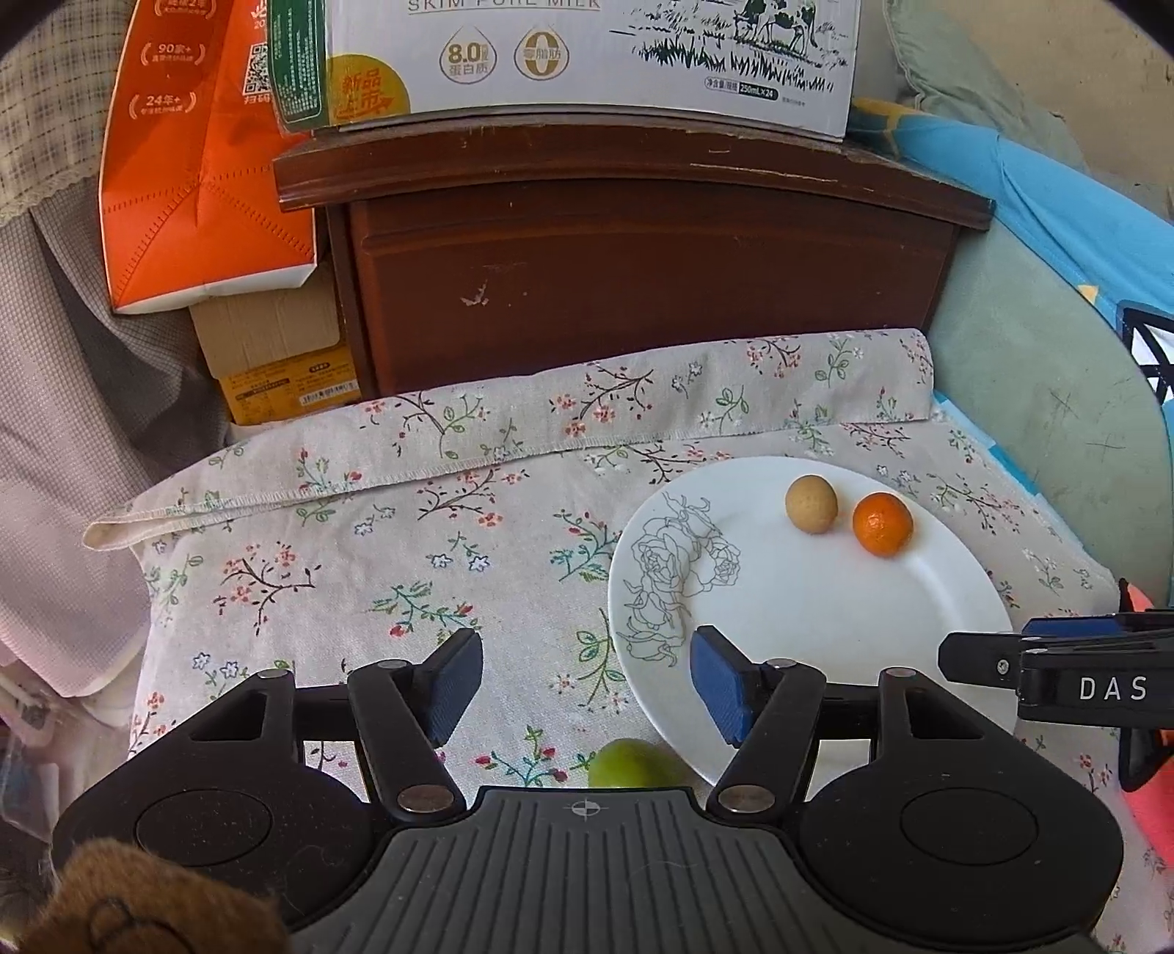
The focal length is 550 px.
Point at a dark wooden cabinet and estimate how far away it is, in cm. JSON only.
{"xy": [645, 271], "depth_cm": 29.2}
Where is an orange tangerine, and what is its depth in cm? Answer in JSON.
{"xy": [881, 525], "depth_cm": 23.9}
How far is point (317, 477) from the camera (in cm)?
26.8
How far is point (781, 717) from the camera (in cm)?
7.8
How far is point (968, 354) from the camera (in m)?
0.37
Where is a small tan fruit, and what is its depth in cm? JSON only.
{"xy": [809, 504], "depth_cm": 25.2}
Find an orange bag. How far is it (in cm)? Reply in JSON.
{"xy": [197, 162], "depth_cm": 24.3}
